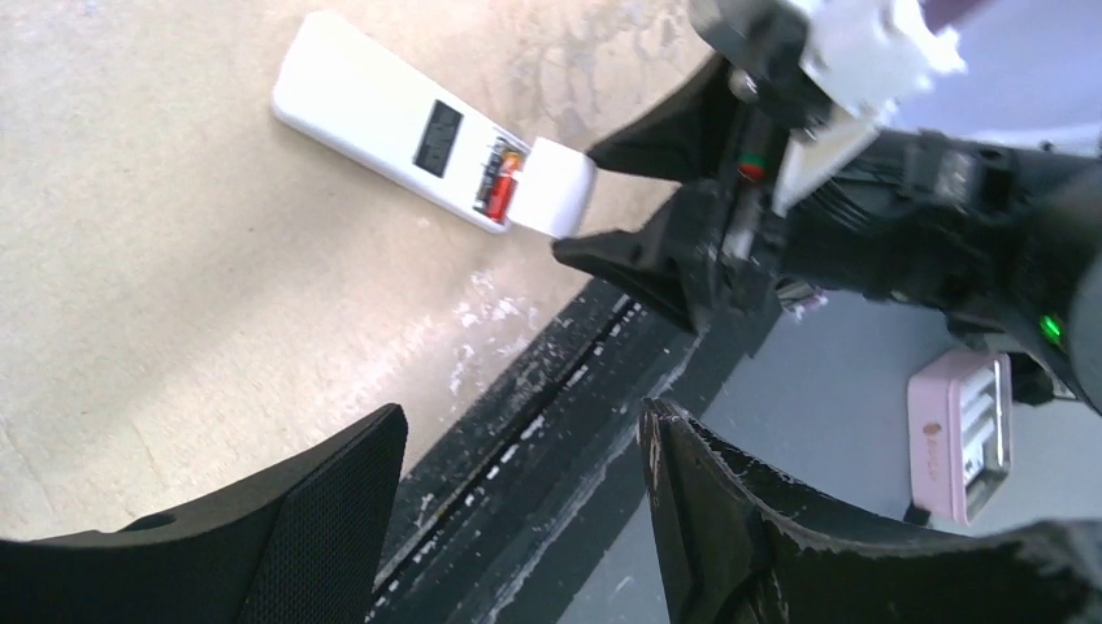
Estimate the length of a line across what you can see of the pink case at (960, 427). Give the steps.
True size ~ 22.3 cm
Edges: (960, 350), (960, 521)
Size in pixels = 521 - 350 = 171 px
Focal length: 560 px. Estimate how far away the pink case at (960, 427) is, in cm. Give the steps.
Depth = focal length * true size / size in pixels = 560 * 22.3 / 171 = 73.0 cm
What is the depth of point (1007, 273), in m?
0.148
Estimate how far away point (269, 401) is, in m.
0.254
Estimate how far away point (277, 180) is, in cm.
25.3
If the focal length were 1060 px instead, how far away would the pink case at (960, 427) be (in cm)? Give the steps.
Depth = focal length * true size / size in pixels = 1060 * 22.3 / 171 = 138.2 cm
